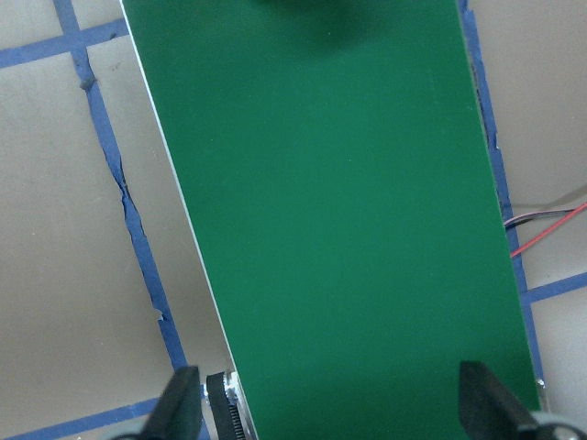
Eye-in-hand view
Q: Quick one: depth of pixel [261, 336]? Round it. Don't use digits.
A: twenty-one centimetres
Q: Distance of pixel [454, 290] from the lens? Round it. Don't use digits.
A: twenty-two centimetres
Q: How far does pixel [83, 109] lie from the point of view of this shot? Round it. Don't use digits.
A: twenty-six centimetres
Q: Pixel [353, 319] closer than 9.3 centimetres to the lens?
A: nope
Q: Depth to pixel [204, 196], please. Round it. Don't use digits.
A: twenty centimetres
